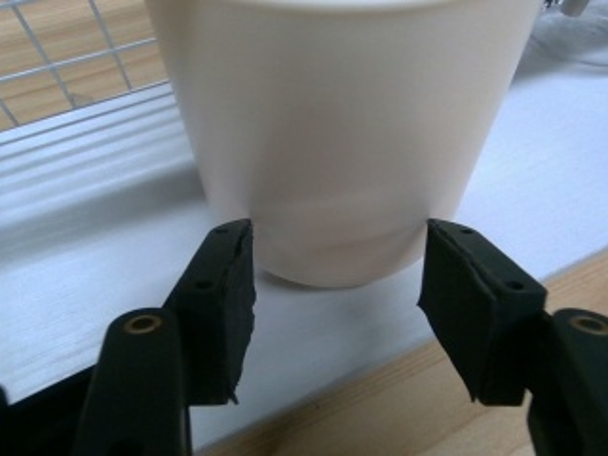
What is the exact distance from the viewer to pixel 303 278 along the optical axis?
12.8 centimetres

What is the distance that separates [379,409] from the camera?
0.127 m

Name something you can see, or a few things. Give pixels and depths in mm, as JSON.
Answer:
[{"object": "white cup", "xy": [337, 133], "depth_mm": 84}]

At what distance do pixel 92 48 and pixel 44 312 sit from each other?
0.167m

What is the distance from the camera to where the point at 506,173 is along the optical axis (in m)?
0.154

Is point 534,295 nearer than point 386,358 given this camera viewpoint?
Yes

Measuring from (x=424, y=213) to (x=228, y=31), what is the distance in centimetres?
5.9

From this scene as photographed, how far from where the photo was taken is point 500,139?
0.536ft

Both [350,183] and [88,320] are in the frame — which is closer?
[350,183]

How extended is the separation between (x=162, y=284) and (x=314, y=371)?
56 mm

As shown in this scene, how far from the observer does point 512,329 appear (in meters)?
0.069

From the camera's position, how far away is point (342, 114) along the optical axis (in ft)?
0.264

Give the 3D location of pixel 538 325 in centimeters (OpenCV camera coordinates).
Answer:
(3.9, 1.6, 6.9)

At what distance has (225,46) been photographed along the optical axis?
7.4 cm

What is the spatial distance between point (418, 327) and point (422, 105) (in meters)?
0.070

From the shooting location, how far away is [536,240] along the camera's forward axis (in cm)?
13.9

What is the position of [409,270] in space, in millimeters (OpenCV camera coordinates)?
(33, 14, 131)

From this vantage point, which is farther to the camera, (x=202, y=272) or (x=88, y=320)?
(x=88, y=320)
